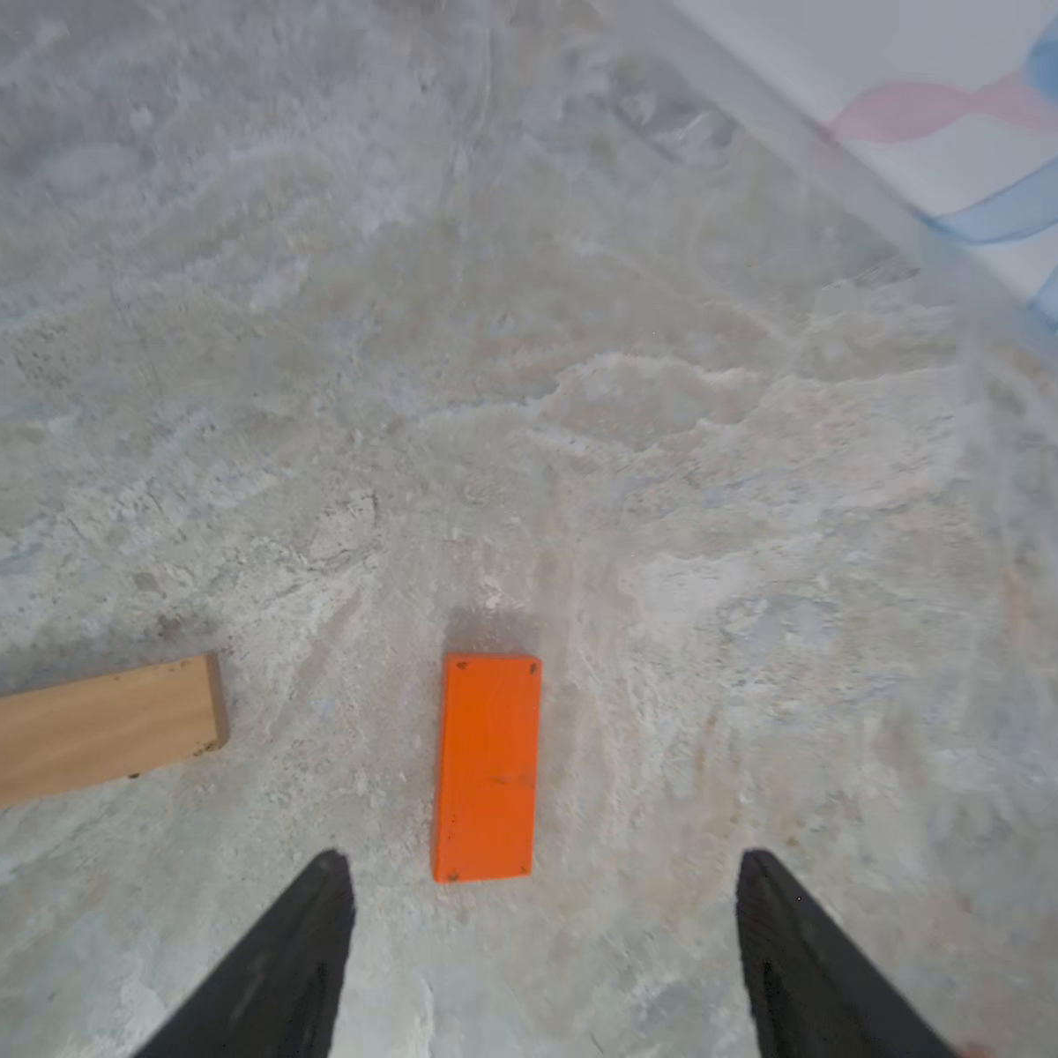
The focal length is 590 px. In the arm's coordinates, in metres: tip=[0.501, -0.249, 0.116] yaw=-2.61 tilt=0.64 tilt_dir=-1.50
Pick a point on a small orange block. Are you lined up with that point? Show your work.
Small orange block: pixel (489, 765)
Going straight down, the gripper lands at: (462, 751)
Gap right in the picture ≈ 0.008 m
Gap up in the picture ≈ -0.005 m
Picture right, in the arm's axes = (cos(yaw), sin(yaw)) = (cos(-2.61), sin(-2.61)) = (-0.862, -0.507)
Picture up, in the arm's axes = (-sin(yaw), cos(yaw)) = (0.507, -0.862)
Move = gap right × picture right + gap up × picture up = 0.008 × (-0.862, -0.507) + (-0.005) × (0.507, -0.862) = (-0.009, 0.000) m
Goal = tip + move = (0.501, -0.249) + (-0.009, 0.000) = (0.492, -0.249) m
Distance to move = √((-0.009)² + 0.000²) = 0.009 m
Lined up (within 0.02 m)? 0.009 < 0.02, so yes
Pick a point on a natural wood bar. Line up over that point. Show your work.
Natural wood bar: pixel (34, 747)
Going straight down, the gripper lands at: (462, 751)
Gap right in the picture ≈ -0.104 m
Gap up in the picture ≈ 0.008 m
Picture right, in the arm's axes = (cos(yaw), sin(yaw)) = (cos(-2.61), sin(-2.61)) = (-0.862, -0.507)
Picture up, in the arm's axes = (-sin(yaw), cos(yaw)) = (0.507, -0.862)
Move = gap right × picture right + gap up × picture up = -0.104 × (-0.862, -0.507) + 0.008 × (0.507, -0.862) = (0.094, 0.046) m
Goal = tip + move = (0.501, -0.249) + (0.094, 0.046) = (0.595, -0.203) m
Distance to move = √(0.094² + 0.046²) = 0.105 m
Already lined up (within 0.02 m)? 0.105 ≥ 0.02, so no
